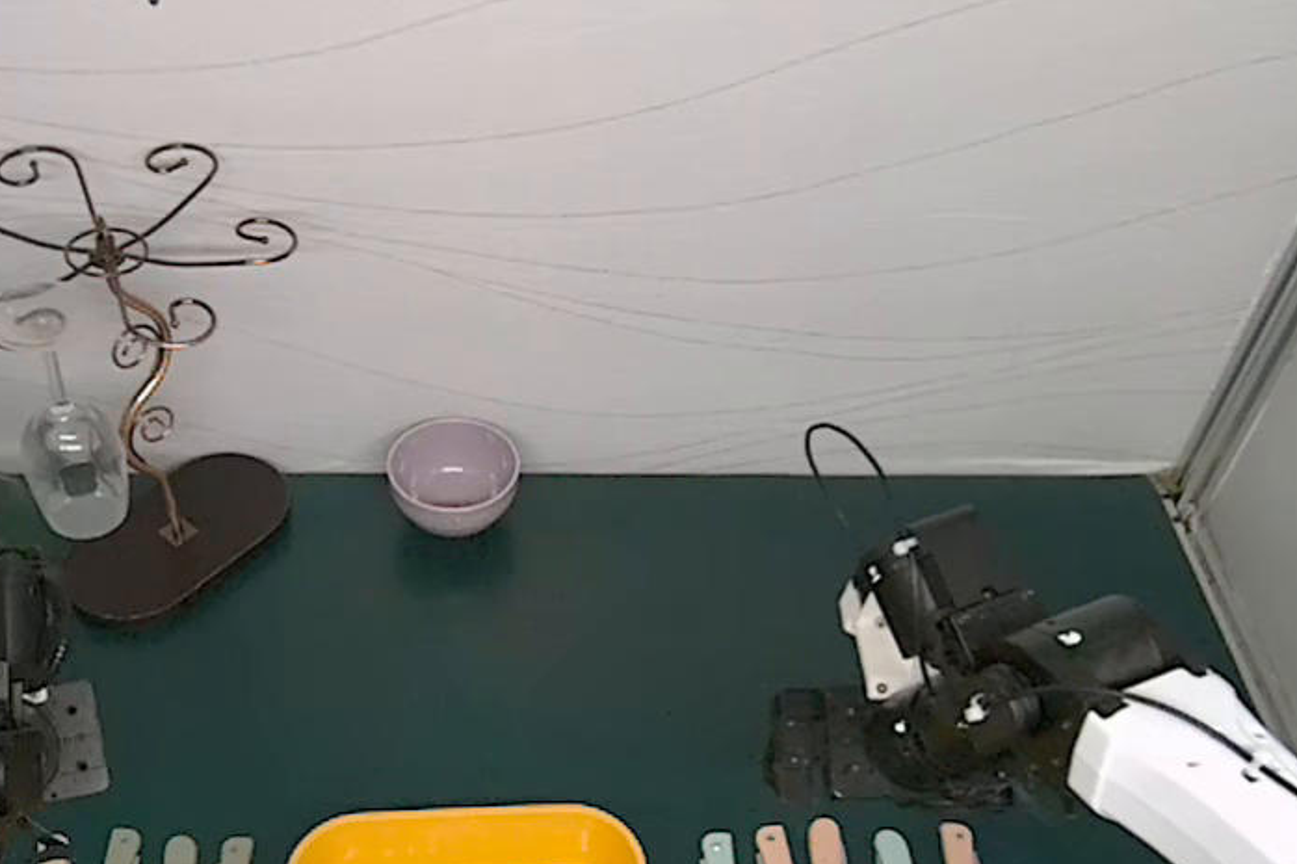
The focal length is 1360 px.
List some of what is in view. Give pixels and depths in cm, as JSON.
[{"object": "bronze scroll cup stand", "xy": [199, 530], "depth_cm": 118.1}, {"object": "clear wine glass", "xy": [80, 478], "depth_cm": 94.6}, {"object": "lilac ceramic bowl", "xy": [452, 476], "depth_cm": 120.5}]
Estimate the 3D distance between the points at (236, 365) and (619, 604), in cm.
40.1
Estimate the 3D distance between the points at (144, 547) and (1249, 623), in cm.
97.5
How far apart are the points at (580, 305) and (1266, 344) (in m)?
0.57
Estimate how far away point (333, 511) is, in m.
1.21
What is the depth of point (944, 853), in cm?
99.7
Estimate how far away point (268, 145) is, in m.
1.01
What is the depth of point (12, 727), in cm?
59.6
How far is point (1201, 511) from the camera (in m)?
1.28
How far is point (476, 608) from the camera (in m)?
1.21
